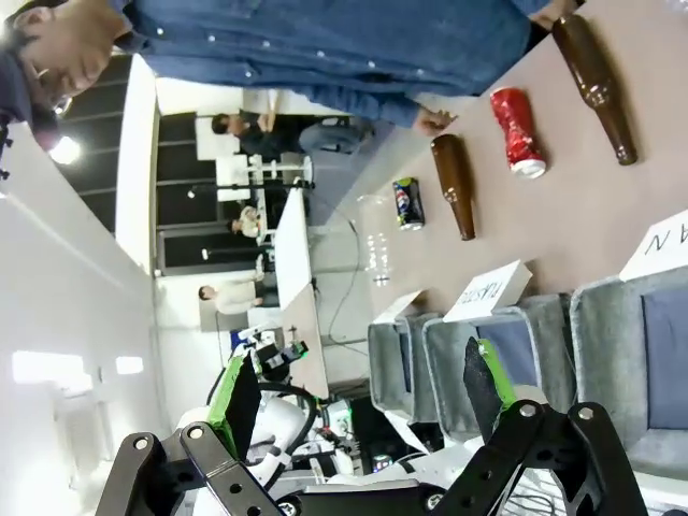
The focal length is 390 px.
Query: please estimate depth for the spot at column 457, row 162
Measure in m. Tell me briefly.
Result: In camera coordinates, the spot at column 457, row 162 has a depth of 0.662 meters.
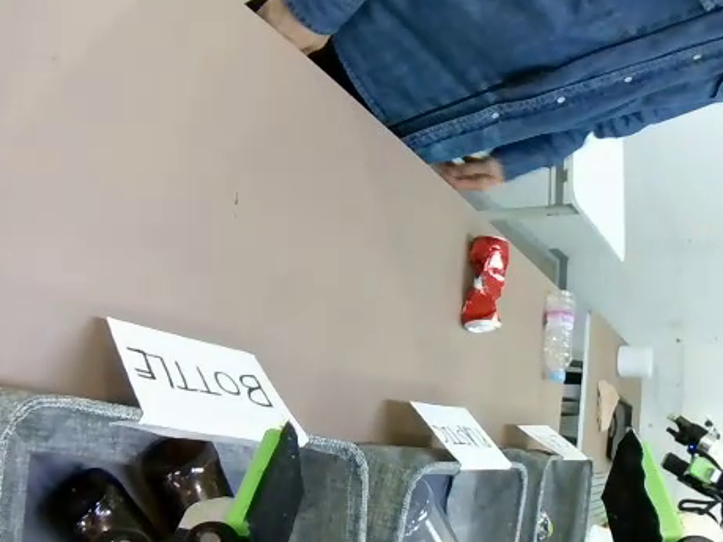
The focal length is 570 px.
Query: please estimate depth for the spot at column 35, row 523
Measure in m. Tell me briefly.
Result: In camera coordinates, the spot at column 35, row 523 has a depth of 0.299 meters.
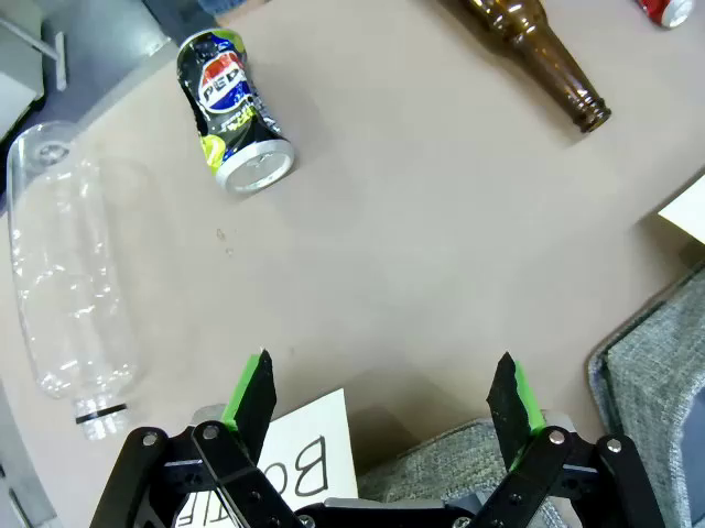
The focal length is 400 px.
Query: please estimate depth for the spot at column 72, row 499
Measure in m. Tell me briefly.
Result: In camera coordinates, the spot at column 72, row 499 has a depth of 0.271 meters.
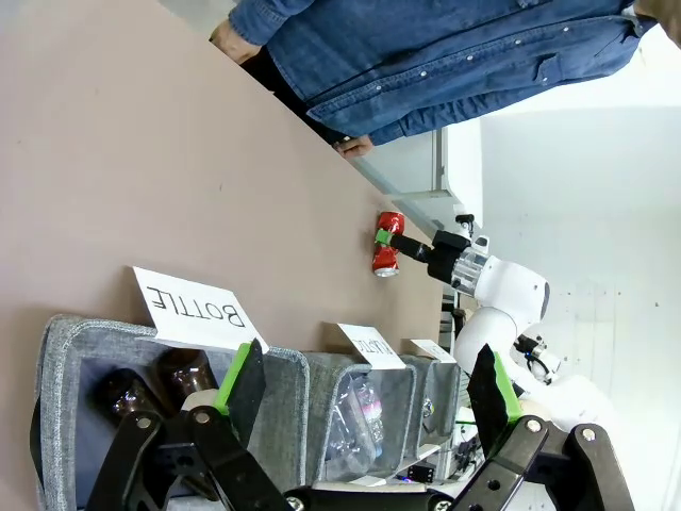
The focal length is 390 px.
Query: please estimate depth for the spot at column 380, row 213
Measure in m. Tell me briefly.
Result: In camera coordinates, the spot at column 380, row 213 has a depth of 0.814 meters.
